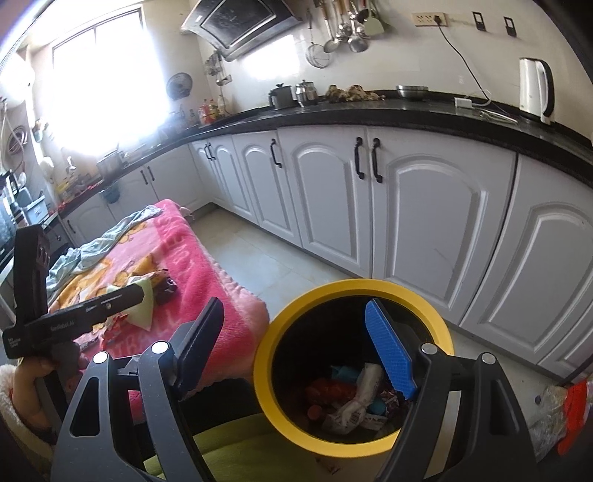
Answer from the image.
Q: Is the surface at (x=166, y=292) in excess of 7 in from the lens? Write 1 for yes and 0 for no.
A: 1
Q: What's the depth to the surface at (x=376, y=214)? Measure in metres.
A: The estimated depth of the surface at (x=376, y=214) from the camera is 0.669 m.
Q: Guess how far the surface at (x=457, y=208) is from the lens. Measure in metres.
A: The distance between the lens and the surface at (x=457, y=208) is 0.445 m.
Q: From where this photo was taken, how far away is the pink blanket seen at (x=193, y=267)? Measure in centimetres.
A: The pink blanket seen at (x=193, y=267) has a depth from the camera of 39.7 cm.
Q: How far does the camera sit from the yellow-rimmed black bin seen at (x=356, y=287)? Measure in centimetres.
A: The estimated depth of the yellow-rimmed black bin seen at (x=356, y=287) from the camera is 35.5 cm.
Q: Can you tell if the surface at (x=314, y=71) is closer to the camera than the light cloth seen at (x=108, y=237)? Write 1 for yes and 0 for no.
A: 0
